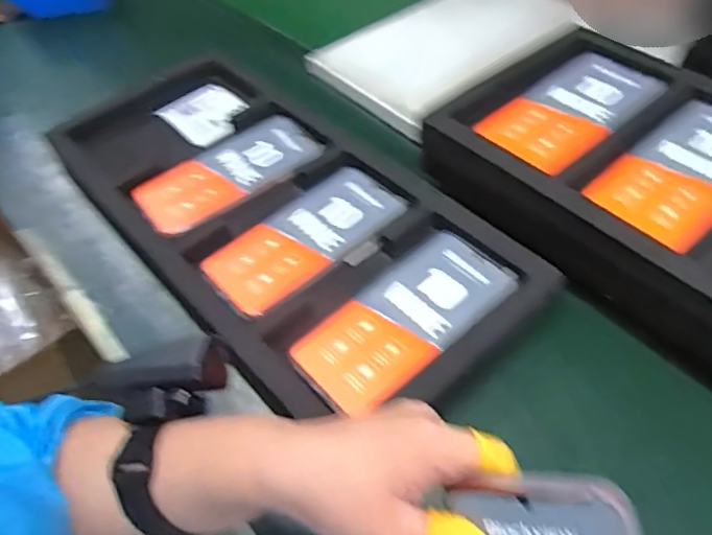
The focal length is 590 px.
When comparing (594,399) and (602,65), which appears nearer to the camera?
(594,399)

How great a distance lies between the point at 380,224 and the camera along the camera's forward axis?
506 millimetres

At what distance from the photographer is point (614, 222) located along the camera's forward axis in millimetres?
405

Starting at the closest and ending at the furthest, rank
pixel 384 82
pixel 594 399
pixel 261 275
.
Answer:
pixel 594 399 < pixel 261 275 < pixel 384 82

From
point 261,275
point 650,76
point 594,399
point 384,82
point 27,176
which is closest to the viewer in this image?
point 594,399

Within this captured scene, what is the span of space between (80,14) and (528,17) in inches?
23.86

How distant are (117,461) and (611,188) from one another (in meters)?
0.382

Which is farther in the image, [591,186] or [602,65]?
[602,65]

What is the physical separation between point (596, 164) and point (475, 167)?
0.304 feet

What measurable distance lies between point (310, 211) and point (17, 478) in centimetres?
30.4

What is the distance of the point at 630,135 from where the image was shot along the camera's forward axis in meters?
0.479

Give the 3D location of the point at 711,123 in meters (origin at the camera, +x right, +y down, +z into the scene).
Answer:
(0.292, -0.118, 0.482)

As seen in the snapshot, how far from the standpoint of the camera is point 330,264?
0.484m

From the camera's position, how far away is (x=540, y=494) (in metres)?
0.241

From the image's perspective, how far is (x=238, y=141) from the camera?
591 mm

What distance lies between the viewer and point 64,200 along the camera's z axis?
0.579 m

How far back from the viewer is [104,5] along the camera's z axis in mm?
816

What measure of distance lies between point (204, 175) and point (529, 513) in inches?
17.09

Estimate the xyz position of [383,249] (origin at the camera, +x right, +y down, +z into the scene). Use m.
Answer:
(0.023, -0.015, 0.498)

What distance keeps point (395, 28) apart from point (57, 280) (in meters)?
0.483

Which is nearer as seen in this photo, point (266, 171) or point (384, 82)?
point (266, 171)

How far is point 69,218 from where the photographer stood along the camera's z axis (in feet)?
1.855

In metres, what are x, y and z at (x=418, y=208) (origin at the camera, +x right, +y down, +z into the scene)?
(0.054, -0.051, 0.507)
